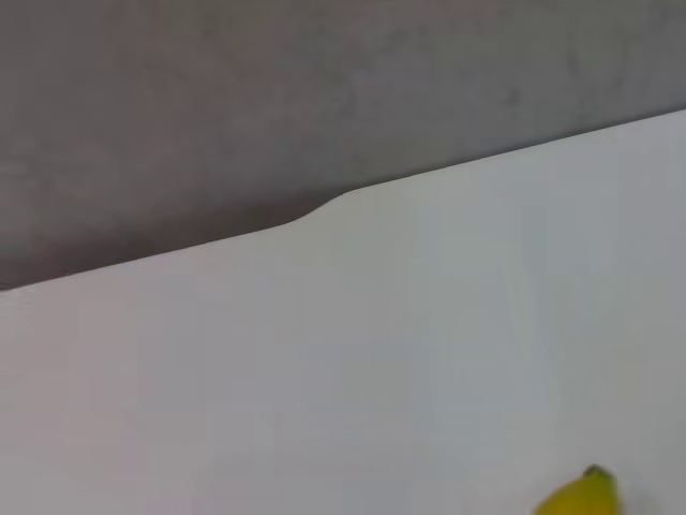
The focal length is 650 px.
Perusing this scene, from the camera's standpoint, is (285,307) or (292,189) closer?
(285,307)

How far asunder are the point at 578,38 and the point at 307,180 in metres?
0.210

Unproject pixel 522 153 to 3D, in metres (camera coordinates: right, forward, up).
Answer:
(0.115, 0.437, 0.070)

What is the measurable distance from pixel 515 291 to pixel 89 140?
318mm

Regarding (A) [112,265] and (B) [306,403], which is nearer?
(B) [306,403]

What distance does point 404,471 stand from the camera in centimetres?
33.0

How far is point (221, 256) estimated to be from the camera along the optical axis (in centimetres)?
46.2

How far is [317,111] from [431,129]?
8.2cm

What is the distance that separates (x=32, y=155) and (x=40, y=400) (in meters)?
0.180

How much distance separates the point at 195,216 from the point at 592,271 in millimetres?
297

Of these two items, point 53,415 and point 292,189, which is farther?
point 292,189

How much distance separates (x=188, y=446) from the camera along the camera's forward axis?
1.242 feet

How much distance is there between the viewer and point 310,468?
348 millimetres

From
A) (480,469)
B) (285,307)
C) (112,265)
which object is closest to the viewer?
(480,469)

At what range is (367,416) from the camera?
0.355 meters

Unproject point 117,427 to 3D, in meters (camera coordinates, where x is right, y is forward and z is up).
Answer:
(-0.142, 0.400, -0.103)

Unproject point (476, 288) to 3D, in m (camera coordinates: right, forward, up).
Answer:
(0.075, 0.384, -0.017)

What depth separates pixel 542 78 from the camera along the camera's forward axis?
0.447 m

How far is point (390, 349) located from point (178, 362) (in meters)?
0.141

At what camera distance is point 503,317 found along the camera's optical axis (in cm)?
36.7

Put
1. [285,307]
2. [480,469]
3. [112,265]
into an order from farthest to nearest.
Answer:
1. [112,265]
2. [285,307]
3. [480,469]

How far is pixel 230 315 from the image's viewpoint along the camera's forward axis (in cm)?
42.8

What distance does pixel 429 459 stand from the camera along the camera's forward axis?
1.083ft
